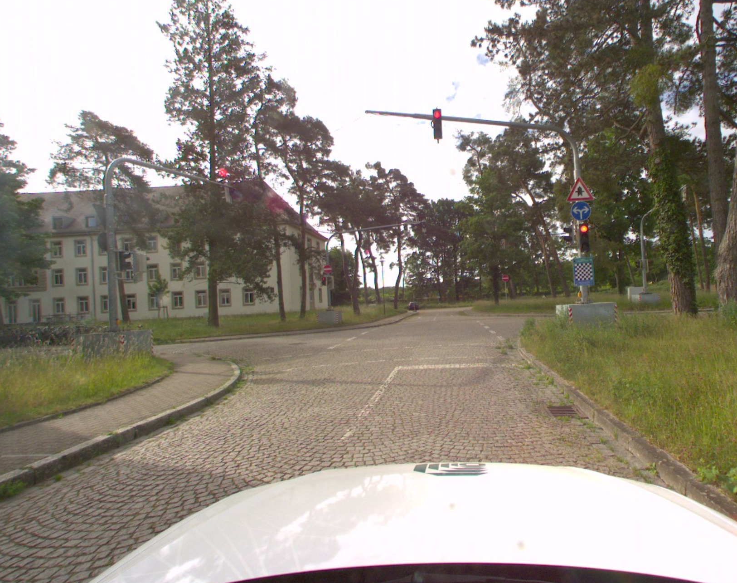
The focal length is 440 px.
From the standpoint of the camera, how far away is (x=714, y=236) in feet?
38.1

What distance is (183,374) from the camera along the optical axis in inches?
477

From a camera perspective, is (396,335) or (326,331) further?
(326,331)

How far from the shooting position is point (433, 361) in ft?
35.1

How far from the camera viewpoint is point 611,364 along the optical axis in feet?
22.8

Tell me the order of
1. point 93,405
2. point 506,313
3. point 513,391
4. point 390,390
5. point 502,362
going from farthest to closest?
point 506,313
point 502,362
point 93,405
point 390,390
point 513,391

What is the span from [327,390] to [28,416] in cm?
415

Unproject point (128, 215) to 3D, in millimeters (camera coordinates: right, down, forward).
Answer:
(-24011, -7707, 50476)

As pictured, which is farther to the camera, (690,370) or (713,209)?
(713,209)

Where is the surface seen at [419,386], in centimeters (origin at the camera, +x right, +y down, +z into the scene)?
(94, 164, 761)

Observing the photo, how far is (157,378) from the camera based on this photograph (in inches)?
437

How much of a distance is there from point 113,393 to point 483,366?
7065 millimetres

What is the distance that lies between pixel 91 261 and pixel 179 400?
199 feet

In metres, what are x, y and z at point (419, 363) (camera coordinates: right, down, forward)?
(1.29, 1.71, 10.52)

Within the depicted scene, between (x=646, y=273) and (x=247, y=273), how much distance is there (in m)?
26.1

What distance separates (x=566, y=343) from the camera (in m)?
8.96

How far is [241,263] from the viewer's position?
1072 inches

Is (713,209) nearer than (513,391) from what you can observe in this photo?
No

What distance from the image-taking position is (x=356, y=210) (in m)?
34.5

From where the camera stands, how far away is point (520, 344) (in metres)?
11.5

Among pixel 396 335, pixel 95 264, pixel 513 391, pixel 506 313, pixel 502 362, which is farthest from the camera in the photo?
pixel 95 264

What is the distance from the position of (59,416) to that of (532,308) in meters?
32.2

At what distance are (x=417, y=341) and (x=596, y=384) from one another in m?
10.0
